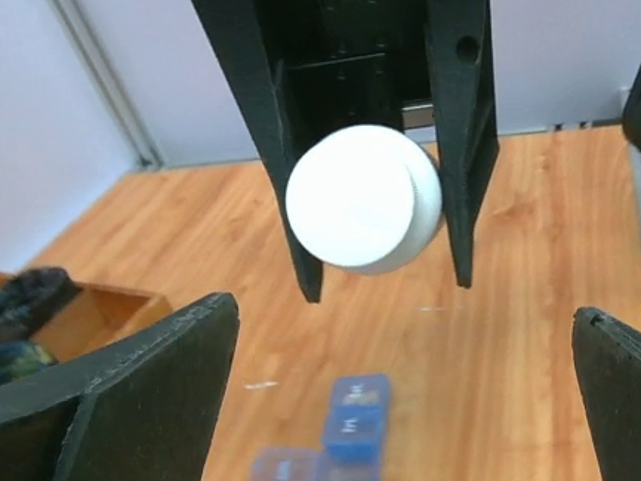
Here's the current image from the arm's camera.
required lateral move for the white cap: left
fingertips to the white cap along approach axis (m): 0.036
